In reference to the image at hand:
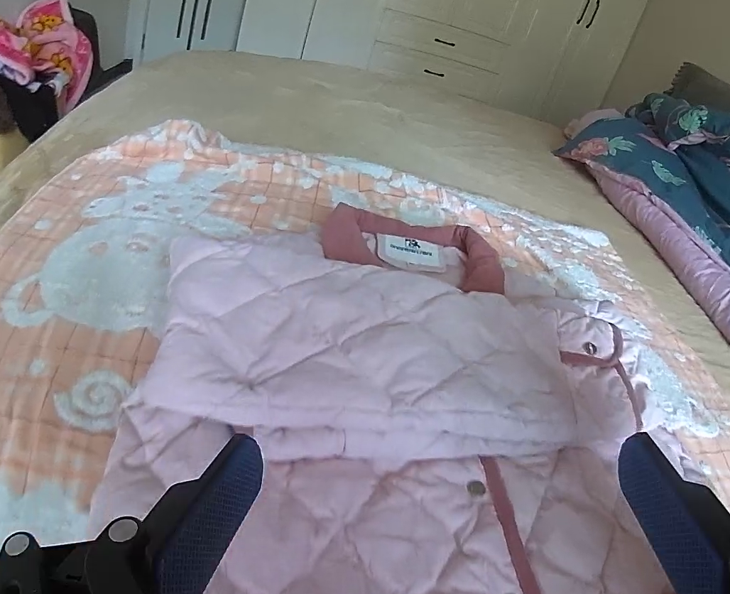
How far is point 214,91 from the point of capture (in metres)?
0.986

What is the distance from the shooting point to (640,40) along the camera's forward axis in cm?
209.2

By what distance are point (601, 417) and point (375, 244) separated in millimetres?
330

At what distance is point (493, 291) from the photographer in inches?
19.93

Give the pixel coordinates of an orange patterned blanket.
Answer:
(47, 322)

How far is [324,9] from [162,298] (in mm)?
2358

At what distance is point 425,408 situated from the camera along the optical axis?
31.1cm

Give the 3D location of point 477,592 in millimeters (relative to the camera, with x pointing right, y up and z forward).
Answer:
(68, -199, 238)

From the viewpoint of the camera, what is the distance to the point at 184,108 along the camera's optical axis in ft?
2.795

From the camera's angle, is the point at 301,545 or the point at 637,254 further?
the point at 637,254

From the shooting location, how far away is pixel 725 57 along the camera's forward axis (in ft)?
4.751

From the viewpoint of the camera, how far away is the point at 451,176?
861 mm

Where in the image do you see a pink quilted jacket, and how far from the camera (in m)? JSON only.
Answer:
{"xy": [382, 435], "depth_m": 0.308}

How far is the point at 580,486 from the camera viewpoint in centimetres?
32.3

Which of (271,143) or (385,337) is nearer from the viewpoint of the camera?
(385,337)

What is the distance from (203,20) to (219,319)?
310.0cm

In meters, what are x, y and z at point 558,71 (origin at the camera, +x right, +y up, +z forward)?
(1.191, 1.498, 2.370)

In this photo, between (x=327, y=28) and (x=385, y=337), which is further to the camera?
(x=327, y=28)

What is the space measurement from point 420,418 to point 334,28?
8.272ft
